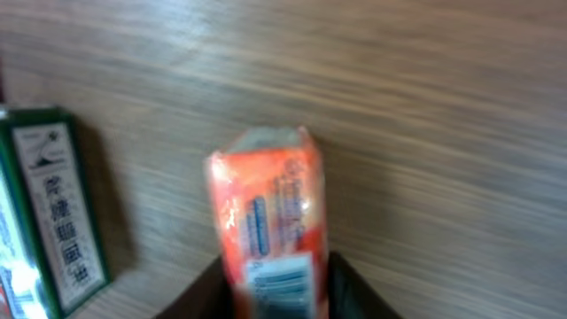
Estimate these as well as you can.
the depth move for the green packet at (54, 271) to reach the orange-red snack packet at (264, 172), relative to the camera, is closer
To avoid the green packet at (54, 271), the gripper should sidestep right.
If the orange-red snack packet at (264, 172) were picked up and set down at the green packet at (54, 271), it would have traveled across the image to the left.
